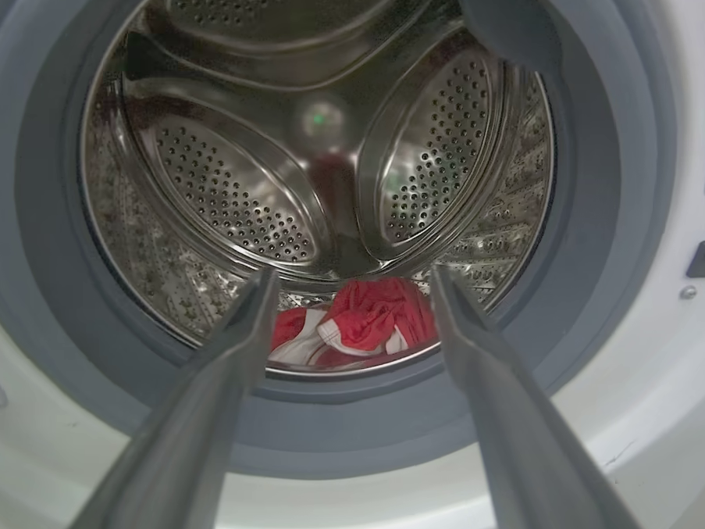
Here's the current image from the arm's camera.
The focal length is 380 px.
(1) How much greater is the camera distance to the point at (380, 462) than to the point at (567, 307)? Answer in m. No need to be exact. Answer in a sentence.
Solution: The depth gap between the point at (567, 307) and the farther point at (380, 462) is 0.05 m.
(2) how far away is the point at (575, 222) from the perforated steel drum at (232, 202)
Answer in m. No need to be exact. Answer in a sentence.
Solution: The actual distance between the perforated steel drum at (232, 202) and the point at (575, 222) is close to 0.48 m.
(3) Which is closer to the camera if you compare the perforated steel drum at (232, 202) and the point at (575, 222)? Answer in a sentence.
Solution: Between the perforated steel drum at (232, 202) and the point at (575, 222), the lens is nearest to the point at (575, 222).
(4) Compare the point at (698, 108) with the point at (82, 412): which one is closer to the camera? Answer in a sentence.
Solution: Measured from the camera, the closer of the point at (698, 108) and the point at (82, 412) is the point at (698, 108).
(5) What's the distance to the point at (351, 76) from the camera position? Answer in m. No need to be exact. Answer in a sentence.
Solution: The point at (351, 76) appears at a camera distance of 0.48 m.
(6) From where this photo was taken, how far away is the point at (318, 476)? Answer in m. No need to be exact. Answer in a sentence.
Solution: From the lens, the point at (318, 476) is about 0.28 m away.
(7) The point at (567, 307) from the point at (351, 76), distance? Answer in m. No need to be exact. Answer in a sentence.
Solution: The direct distance between the point at (567, 307) and the point at (351, 76) works out to 0.39 m.
